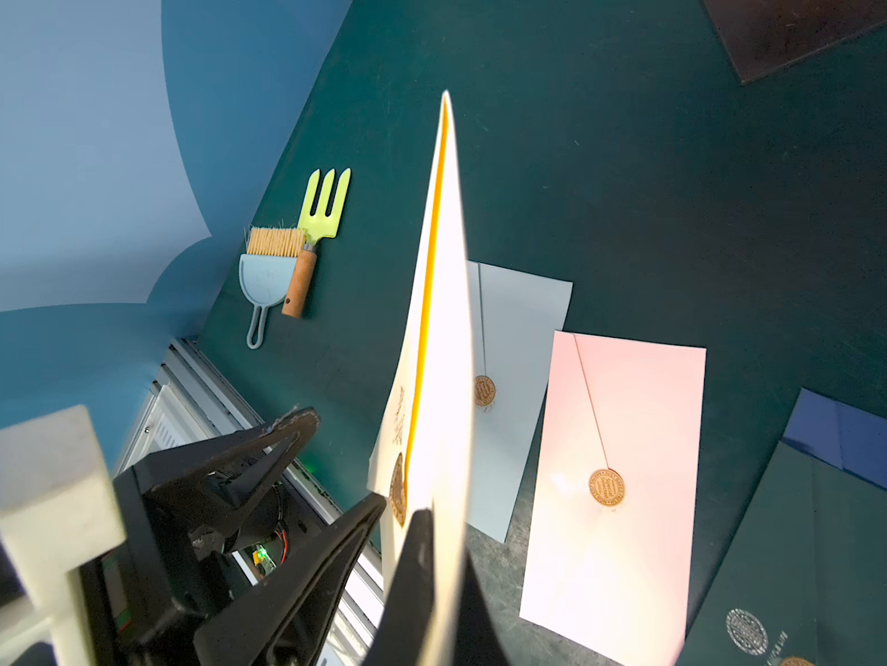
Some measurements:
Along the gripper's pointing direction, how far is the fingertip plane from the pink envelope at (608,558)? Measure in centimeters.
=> 12.4 centimeters
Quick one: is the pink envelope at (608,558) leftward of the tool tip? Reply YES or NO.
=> NO
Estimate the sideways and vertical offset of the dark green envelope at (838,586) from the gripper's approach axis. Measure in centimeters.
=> right by 25.5 centimeters, down by 15.6 centimeters
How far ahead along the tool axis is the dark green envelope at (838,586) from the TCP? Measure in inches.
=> 3.2 inches
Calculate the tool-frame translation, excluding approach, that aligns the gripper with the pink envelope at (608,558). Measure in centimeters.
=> right by 14.2 centimeters, down by 19.6 centimeters
